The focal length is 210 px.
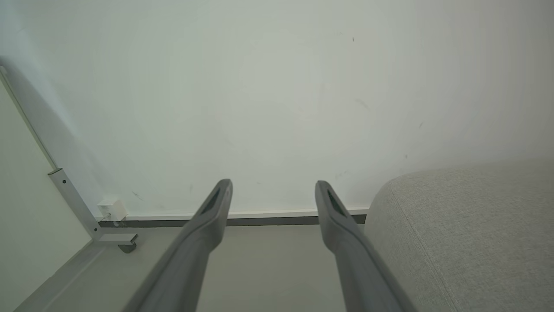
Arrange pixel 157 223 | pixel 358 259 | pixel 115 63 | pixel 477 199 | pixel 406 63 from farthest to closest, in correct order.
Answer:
pixel 157 223
pixel 115 63
pixel 406 63
pixel 477 199
pixel 358 259

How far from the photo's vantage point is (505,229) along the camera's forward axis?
0.243m

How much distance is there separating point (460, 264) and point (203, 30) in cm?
71.5

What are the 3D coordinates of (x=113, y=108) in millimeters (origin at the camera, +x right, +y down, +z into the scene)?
(-562, -221, 710)

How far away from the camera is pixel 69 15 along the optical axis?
22.96 inches

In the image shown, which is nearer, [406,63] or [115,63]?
[406,63]

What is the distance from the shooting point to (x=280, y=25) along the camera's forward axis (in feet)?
1.721

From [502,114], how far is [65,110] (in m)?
1.407

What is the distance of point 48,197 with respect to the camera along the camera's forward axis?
680 millimetres

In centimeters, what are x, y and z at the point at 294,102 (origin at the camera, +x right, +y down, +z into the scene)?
(5.1, -20.4, 61.1)

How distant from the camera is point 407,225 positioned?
0.324 metres

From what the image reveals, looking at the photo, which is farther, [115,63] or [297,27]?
[115,63]

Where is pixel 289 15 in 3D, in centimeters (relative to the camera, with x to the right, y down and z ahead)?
(3.3, -38.7, 51.1)

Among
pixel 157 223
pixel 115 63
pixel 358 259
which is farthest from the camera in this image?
pixel 157 223

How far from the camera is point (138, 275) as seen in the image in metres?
0.729

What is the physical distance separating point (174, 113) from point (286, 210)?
0.519 meters

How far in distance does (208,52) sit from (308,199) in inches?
22.12

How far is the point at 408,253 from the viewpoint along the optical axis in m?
0.298

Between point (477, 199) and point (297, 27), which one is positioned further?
point (297, 27)

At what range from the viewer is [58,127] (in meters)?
0.787

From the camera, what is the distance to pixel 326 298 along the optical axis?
0.563 m

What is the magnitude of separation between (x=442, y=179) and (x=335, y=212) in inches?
15.17

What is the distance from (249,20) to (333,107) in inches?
12.46
